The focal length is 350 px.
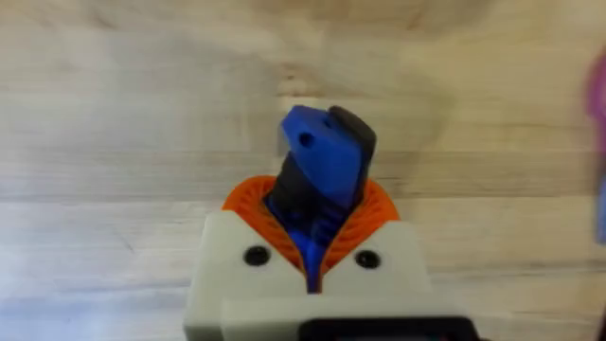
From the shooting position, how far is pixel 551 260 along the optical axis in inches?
14.97

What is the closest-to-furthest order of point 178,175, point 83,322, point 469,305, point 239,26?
point 239,26 → point 178,175 → point 83,322 → point 469,305

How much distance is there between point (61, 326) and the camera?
333mm

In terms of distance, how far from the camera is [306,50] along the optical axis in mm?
282

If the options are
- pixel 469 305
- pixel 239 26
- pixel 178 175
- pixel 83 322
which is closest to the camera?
pixel 239 26

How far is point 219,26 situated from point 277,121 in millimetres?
88

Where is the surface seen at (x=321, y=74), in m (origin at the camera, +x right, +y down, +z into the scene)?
(0.012, -0.076, 0.289)

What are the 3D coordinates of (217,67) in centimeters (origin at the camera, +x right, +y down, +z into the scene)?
(-7.2, -7.9, 27.9)

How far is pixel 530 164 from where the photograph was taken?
0.340 m

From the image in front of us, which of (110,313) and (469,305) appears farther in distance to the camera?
(469,305)

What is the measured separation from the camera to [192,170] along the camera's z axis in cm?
30.5

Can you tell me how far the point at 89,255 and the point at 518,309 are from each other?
1.493ft

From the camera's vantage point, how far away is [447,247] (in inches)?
14.17

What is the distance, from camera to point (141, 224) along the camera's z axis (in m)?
0.314

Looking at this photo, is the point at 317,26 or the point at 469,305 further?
the point at 469,305

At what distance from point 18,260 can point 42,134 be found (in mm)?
121

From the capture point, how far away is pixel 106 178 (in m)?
0.298

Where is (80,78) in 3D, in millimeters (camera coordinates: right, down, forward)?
(-177, -68, 270)

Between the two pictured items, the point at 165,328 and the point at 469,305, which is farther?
the point at 469,305

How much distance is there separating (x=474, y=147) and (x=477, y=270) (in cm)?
14.0

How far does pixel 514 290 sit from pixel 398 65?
0.288 metres

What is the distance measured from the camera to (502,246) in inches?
14.47

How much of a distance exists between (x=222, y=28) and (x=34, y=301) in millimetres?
305
